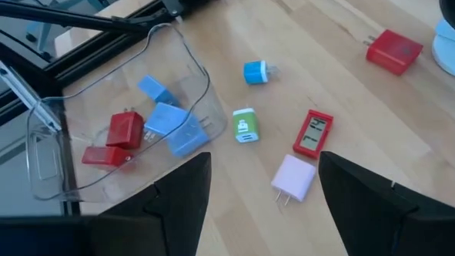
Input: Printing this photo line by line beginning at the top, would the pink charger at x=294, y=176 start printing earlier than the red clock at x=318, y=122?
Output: no
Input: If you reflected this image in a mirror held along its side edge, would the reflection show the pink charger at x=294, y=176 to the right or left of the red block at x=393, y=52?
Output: right
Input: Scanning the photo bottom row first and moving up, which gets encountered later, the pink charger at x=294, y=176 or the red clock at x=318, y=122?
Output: the red clock
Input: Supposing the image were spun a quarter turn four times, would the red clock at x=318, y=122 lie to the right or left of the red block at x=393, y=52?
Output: left
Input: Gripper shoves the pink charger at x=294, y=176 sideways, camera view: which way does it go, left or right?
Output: right
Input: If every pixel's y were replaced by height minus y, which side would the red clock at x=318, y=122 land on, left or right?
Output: right
